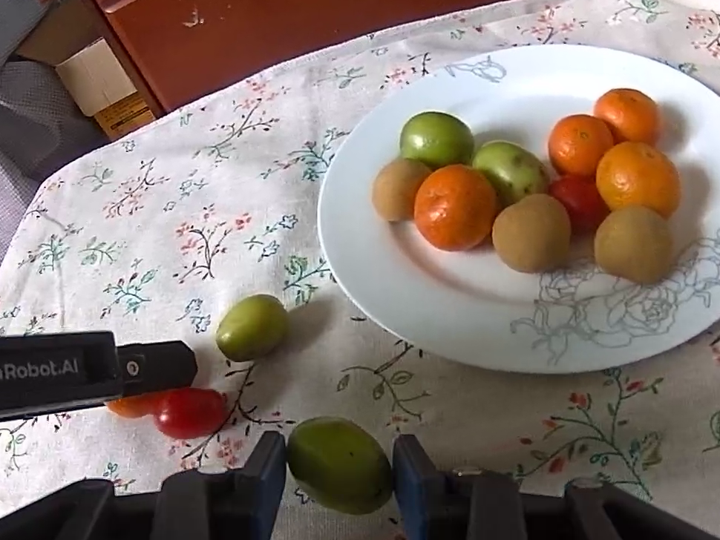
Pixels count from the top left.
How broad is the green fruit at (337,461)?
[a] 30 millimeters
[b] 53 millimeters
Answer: a
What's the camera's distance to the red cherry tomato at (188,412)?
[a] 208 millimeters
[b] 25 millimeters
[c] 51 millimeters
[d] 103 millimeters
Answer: a
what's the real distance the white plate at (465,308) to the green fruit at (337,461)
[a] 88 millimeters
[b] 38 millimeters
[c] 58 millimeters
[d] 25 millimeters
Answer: a
